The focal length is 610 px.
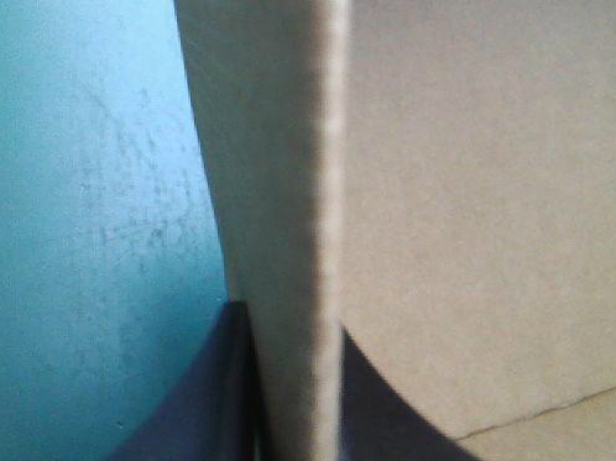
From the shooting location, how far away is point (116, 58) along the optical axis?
344mm

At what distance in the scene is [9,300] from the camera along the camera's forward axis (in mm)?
295

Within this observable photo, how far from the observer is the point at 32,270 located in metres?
0.302

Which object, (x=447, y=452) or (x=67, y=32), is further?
(x=67, y=32)

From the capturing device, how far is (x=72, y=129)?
32.6 cm

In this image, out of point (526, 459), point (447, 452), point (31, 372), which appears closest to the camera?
point (447, 452)

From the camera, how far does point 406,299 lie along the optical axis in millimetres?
189

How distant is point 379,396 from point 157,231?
0.258 m

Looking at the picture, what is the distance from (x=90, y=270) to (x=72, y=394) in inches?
2.37

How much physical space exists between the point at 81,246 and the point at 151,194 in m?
0.046

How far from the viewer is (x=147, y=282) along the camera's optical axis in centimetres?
31.7

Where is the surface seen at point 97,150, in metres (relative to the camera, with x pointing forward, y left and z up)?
(0.327, 0.115, 0.044)

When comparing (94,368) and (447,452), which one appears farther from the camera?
(94,368)

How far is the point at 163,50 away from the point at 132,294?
0.146 metres

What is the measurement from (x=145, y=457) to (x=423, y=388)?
0.141 m

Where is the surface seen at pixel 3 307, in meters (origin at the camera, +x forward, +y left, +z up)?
(0.294, 0.148, -0.037)

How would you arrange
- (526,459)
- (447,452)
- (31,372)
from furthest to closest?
(31,372) → (526,459) → (447,452)

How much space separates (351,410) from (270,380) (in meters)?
0.019

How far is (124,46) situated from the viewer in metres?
0.347

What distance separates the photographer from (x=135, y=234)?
322 mm

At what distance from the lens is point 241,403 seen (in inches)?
3.34

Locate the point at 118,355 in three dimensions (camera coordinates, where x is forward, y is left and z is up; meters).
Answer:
(0.304, 0.094, -0.062)

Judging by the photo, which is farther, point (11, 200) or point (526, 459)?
point (11, 200)
